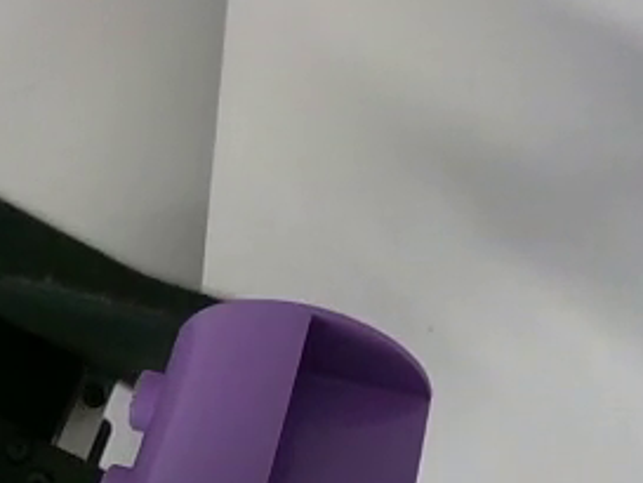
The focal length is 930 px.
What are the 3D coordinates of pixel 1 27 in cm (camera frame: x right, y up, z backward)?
(-24.3, 16.1, -71.8)

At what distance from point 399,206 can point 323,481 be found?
1.344 feet

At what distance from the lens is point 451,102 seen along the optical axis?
476mm

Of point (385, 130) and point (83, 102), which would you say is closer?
point (385, 130)

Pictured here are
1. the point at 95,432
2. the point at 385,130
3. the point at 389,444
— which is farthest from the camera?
the point at 385,130

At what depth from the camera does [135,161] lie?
2.688 ft

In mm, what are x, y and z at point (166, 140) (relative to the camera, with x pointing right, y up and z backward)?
(-136, 87, -824)

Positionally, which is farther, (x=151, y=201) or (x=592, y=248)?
(x=151, y=201)

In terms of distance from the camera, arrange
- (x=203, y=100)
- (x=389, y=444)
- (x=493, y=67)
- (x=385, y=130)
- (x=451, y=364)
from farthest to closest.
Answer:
(x=203, y=100) > (x=385, y=130) > (x=451, y=364) > (x=493, y=67) > (x=389, y=444)

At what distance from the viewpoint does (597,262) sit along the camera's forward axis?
1.299 ft

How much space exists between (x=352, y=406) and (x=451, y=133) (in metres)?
0.362

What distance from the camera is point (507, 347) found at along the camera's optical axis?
1.479 ft

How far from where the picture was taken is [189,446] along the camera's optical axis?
0.117 meters

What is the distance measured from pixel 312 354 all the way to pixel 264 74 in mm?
544

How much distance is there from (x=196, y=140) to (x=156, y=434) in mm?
730

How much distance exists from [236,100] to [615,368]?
393mm

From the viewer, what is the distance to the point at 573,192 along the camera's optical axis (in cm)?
40.6

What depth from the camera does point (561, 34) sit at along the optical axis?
0.407 m

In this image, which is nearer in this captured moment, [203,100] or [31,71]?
[31,71]

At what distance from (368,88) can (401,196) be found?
67mm

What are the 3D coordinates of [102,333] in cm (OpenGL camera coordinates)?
(-4.4, -1.8, -18.5)

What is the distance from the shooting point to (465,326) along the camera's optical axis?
0.479 metres

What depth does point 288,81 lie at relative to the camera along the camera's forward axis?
0.628 m
